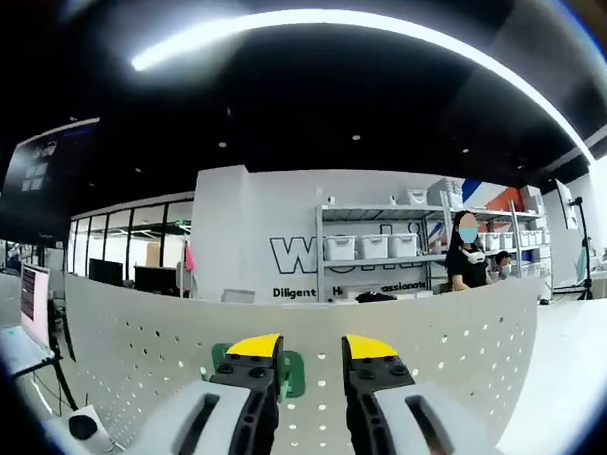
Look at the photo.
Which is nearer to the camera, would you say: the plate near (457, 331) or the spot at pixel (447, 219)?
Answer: The plate near (457, 331).
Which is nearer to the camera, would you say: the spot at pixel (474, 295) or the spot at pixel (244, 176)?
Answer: The spot at pixel (474, 295).
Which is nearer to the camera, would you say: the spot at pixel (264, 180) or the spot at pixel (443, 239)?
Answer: The spot at pixel (443, 239).
